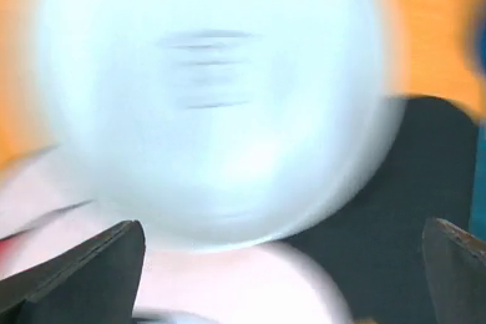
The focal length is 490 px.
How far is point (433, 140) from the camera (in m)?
0.293
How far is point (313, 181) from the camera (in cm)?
26.8
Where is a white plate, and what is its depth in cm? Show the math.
Position in the image: (209, 41)
Opposite edges: (30, 88), (391, 30)
Size in the image = √((391 - 30)² + (88 - 30)²) = 366 px
True size ≈ 19.6 cm
Distance = focal length · true size / size in the image = 490 · 19.6 / 366 = 26.2 cm
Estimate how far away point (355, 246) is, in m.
0.294
